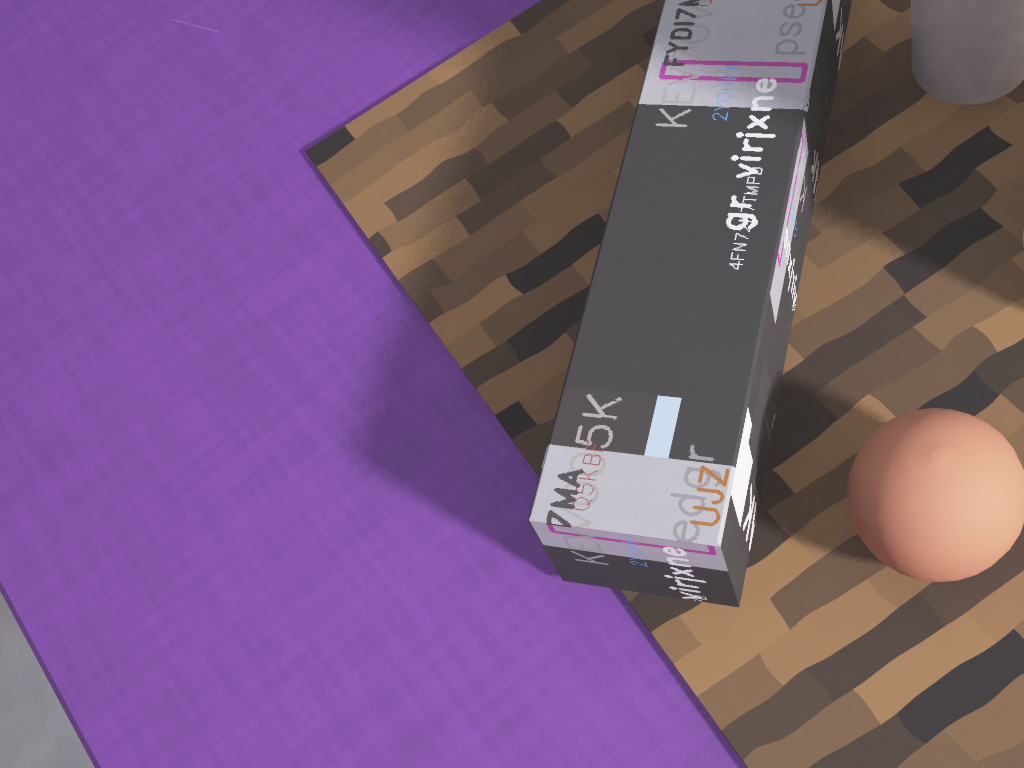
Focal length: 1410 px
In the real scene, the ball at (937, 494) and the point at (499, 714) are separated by 0.119 metres, point to point.
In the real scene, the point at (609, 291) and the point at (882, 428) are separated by 0.075 metres, point to point.
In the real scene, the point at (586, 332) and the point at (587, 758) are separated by 0.103 metres, point to point.
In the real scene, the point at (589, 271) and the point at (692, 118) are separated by 0.056 metres, point to point.
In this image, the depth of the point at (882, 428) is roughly 0.324 metres.
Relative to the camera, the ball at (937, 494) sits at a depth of 0.306 metres.
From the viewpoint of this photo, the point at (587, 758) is 0.337 metres away.
